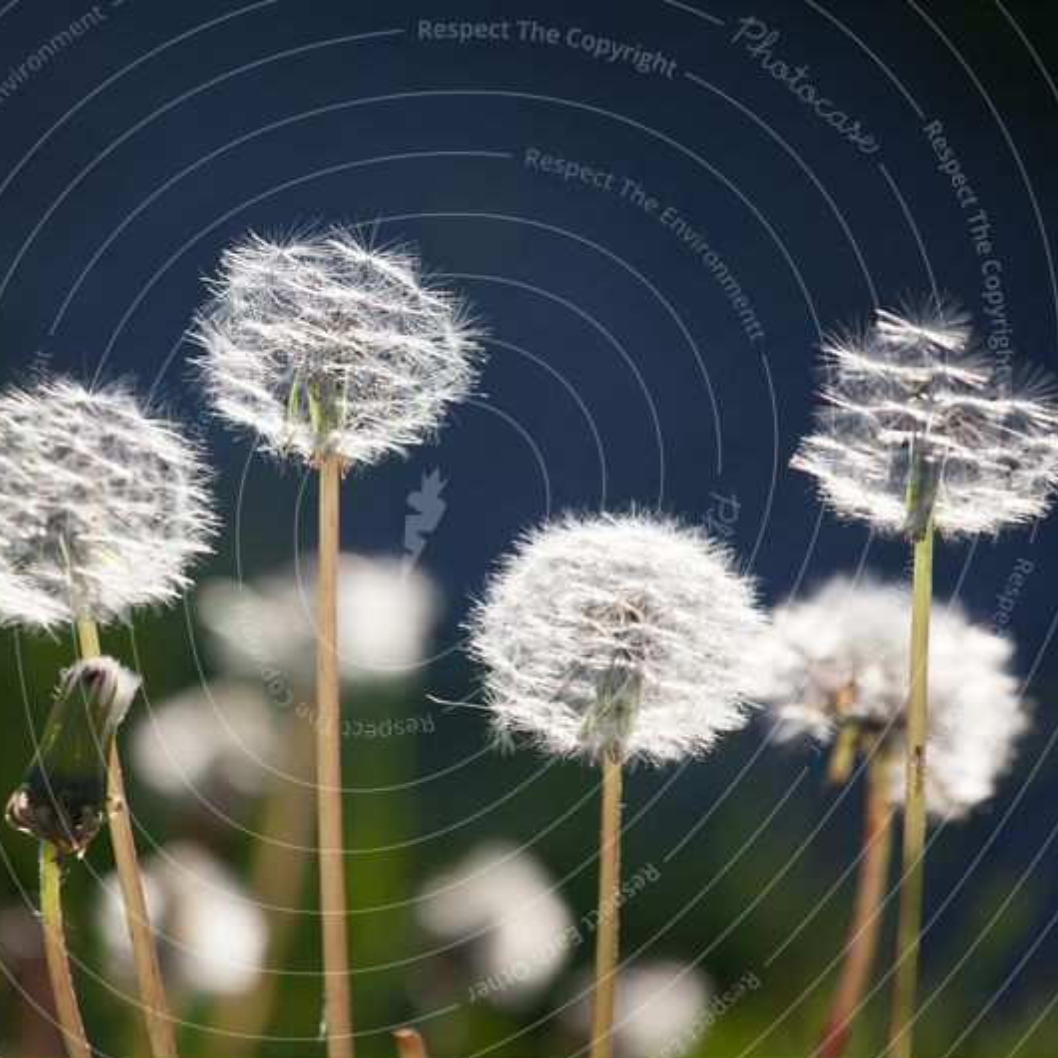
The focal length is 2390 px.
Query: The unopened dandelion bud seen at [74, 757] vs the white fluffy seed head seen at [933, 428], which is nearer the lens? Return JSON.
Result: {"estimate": "unopened dandelion bud"}
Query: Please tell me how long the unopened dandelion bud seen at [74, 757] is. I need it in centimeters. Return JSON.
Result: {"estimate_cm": 2.7}
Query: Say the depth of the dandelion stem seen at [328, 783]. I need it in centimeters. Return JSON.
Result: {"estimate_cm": 38.4}
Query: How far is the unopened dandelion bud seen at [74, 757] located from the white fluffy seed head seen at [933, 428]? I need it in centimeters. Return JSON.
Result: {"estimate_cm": 14.9}
